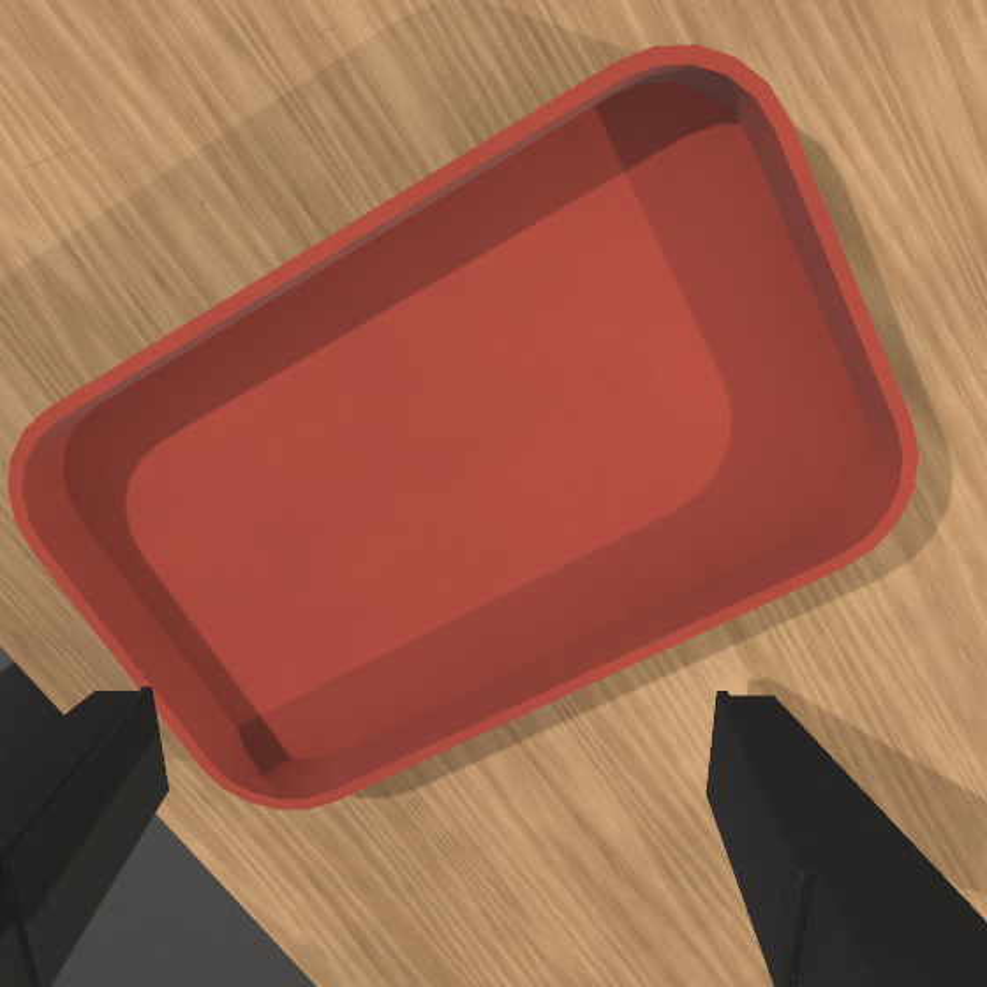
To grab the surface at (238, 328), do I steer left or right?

left

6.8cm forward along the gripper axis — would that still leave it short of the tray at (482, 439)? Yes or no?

yes

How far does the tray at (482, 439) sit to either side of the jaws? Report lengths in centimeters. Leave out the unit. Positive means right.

+0.3

